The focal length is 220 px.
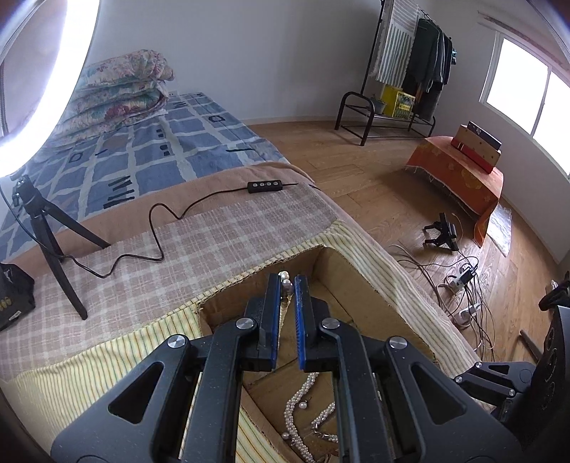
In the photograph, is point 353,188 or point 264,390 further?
point 353,188

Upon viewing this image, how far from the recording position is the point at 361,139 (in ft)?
5.399

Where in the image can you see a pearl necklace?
[285,280]

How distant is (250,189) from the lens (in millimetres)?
411

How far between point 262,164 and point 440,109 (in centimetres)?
279.0

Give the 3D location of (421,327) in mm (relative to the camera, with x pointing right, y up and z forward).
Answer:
(197, -149, 248)

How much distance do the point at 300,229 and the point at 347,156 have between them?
3.845 feet

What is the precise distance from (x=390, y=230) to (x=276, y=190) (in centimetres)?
68.0

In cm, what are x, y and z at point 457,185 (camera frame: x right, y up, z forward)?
(110.4, 25.4, 107.8)

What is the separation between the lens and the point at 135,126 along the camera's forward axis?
0.662 m

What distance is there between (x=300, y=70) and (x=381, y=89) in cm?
79.1

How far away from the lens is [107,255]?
0.260 meters

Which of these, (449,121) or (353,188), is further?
(449,121)

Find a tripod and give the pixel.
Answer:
(46, 242)

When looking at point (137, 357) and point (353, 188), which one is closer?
point (137, 357)

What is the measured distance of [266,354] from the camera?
66mm

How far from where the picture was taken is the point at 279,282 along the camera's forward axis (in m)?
0.112

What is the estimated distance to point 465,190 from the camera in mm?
1032

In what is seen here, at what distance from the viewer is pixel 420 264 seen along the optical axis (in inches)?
30.54

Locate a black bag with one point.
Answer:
[14,299]
